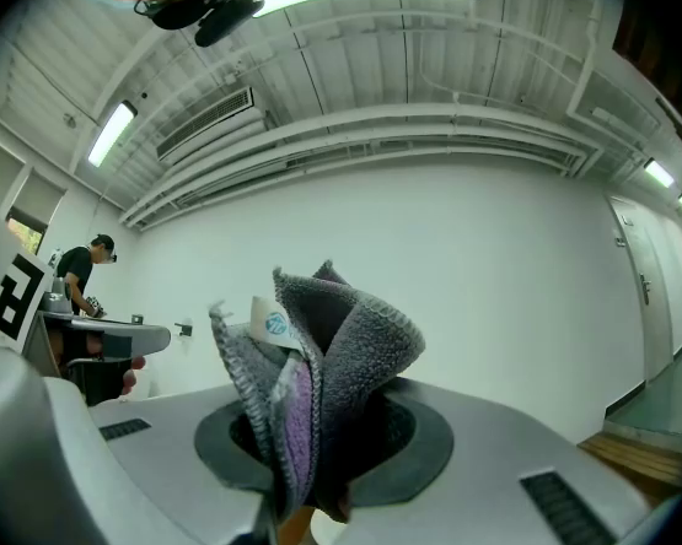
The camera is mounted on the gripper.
camera-to-point (194, 198) distance: 6 feet
shallower of point (368, 188) and point (161, 243): Point (368, 188)
point (166, 308) depth estimate: 5 feet
nearest to cam (point (286, 167)|point (363, 228)): Point (363, 228)
point (232, 190) camera depth: 6 feet
estimated 3D distance, point (363, 228) to point (232, 190): 5 feet
distance between point (368, 188) and point (161, 243): 9 feet
